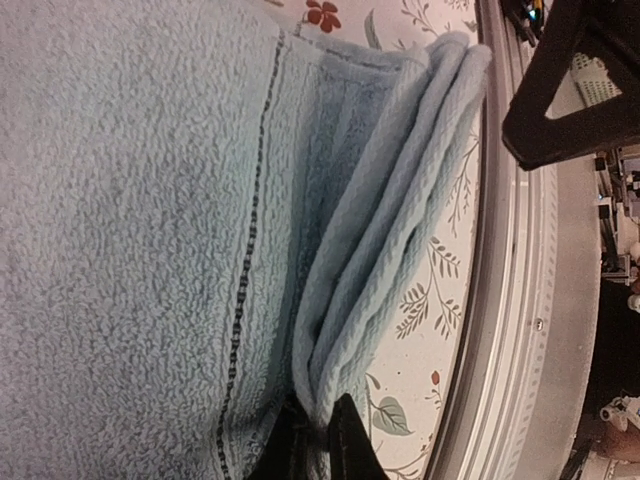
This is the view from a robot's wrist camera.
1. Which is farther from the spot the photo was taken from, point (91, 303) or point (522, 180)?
Point (522, 180)
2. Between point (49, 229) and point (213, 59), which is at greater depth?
Point (213, 59)
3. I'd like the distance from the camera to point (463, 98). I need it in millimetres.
107 millimeters
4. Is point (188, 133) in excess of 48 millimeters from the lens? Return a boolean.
True
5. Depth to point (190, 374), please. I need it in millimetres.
73 millimeters
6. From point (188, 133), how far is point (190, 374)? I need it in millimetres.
58 millimeters
